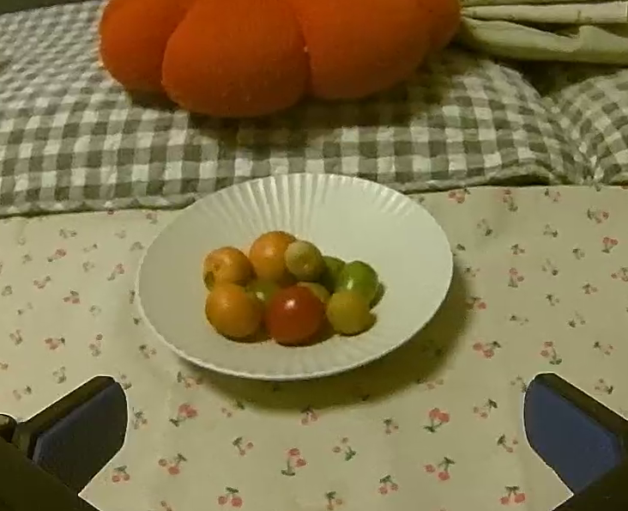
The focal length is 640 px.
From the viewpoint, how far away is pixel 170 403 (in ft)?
1.257

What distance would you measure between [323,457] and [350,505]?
0.036m

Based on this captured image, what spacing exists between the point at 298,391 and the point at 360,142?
9.67 inches

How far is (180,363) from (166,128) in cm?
24.2

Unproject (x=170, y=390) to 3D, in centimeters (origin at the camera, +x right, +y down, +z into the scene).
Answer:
(-9.1, 8.5, 39.1)

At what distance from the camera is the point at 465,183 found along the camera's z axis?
514 millimetres

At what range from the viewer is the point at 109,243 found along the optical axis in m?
0.520

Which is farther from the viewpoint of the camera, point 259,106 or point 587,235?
point 259,106

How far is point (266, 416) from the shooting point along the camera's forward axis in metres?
0.373

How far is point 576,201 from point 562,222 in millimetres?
25

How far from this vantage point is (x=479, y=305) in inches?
17.05

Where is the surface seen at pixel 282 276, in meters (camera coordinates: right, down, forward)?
(-0.021, 0.014, 0.433)

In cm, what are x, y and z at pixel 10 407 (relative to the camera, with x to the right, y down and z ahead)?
(-20.3, 10.3, 38.6)

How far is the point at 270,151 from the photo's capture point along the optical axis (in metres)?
0.546

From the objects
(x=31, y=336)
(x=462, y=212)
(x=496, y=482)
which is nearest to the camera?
(x=496, y=482)

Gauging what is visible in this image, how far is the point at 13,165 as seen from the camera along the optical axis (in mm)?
555

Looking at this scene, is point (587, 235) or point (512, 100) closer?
point (587, 235)

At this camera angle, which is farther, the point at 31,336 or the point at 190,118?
the point at 190,118

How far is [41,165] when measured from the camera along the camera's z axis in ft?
1.812

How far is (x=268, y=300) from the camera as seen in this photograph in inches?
16.32

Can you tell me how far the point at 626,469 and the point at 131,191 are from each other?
1.696ft

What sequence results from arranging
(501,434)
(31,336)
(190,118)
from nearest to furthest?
(501,434) < (31,336) < (190,118)

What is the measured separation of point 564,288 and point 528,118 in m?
0.198
